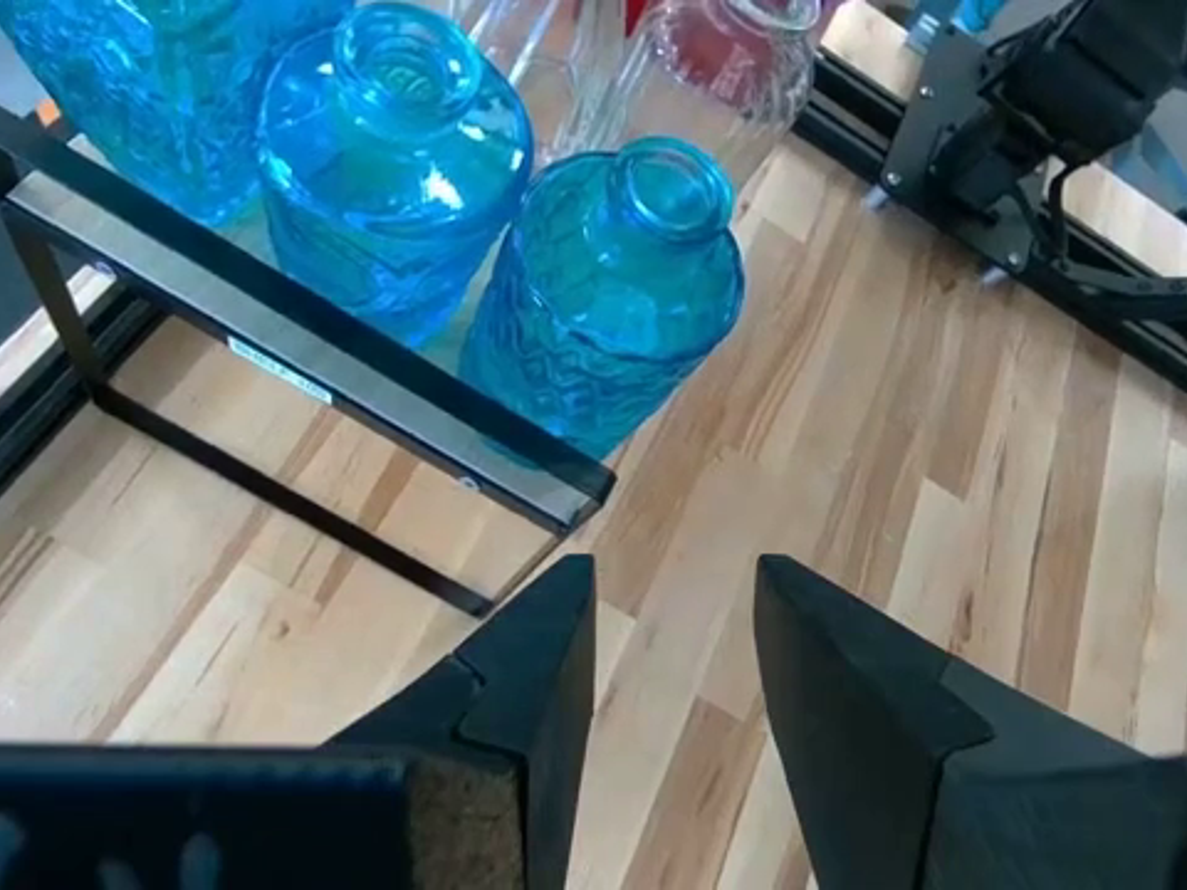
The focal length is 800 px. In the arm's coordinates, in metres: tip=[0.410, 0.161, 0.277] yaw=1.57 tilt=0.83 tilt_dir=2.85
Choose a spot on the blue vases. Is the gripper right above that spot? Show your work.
Blue vases: at (604, 292)
Where the gripper would land: (449, 751)
Error right in the image ≈ 0.002 m
Error up in the image ≈ 0.084 m
Image right, in the arm's axes = (cos(yaw), sin(yaw)) = (cos(1.57), sin(1.57)) = (0.001, 1.000)
Image up, in the arm's axes = (-sin(yaw), cos(yaw)) = (-1.000, 0.001)
Move = error right × image right + error up × image up = 0.002 × (0.001, 1.000) + 0.084 × (-1.000, 0.001) = (-0.084, 0.002) m
Goal = tip + move = (0.410, 0.161) + (-0.084, 0.002) = (0.326, 0.163) m
Distance to move = √((-0.084)² + 0.002²) = 0.084 m
Lined up (within 0.02 m)? 0.084 ≥ 0.02, so no
